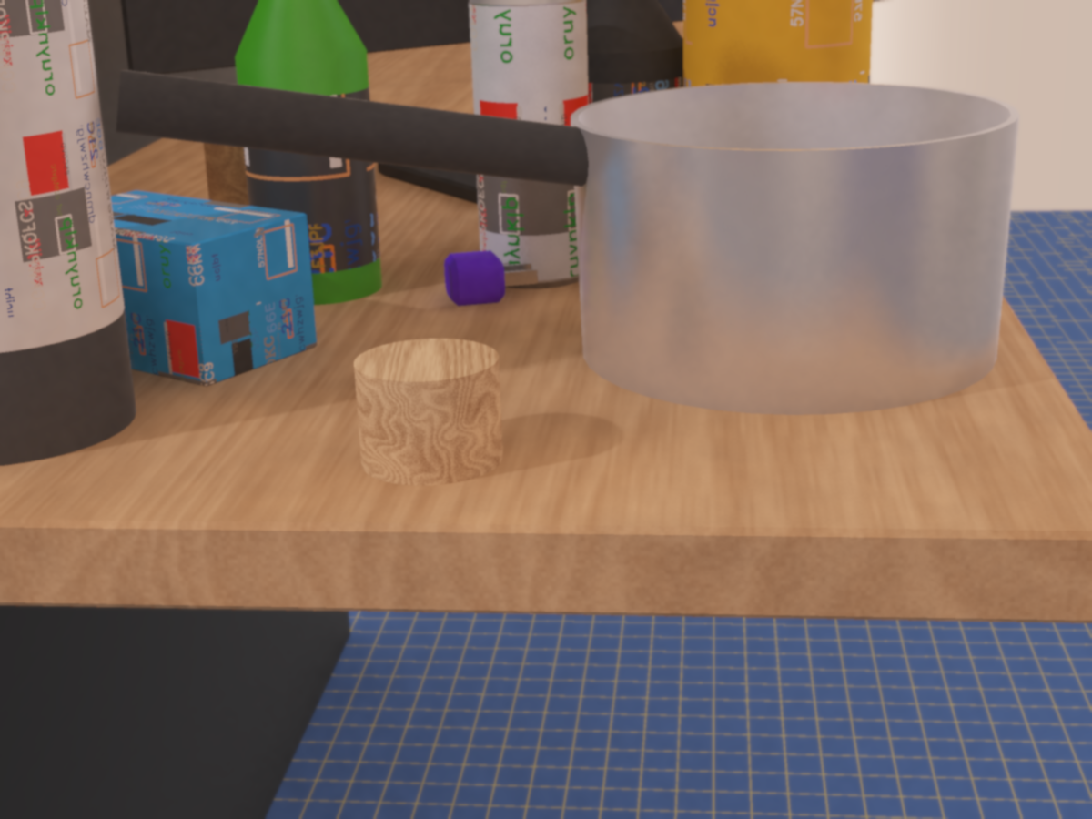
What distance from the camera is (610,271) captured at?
595mm

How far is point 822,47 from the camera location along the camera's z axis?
2.351ft

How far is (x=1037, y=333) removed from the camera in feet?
12.565

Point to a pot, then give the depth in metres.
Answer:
(715, 227), 0.555 metres

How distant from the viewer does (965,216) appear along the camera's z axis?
0.565 m

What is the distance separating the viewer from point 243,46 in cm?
71.1

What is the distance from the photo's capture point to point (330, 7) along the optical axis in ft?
2.326

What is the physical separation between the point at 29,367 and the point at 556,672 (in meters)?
1.826

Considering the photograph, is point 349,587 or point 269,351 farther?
point 269,351

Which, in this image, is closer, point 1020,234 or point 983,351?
point 983,351

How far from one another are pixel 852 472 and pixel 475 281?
0.819 ft

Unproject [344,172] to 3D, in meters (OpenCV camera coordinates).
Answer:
(-0.091, -0.107, 0.719)

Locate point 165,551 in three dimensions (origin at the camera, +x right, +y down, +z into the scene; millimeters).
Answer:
(-119, 44, 498)

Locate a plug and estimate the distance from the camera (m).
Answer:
(482, 278), 0.715 m

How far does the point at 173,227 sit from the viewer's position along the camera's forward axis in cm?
63.1

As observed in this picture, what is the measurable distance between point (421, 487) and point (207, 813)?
1351 mm

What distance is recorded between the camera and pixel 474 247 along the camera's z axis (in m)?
0.833

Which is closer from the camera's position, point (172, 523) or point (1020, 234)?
point (172, 523)

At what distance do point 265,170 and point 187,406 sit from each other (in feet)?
0.517
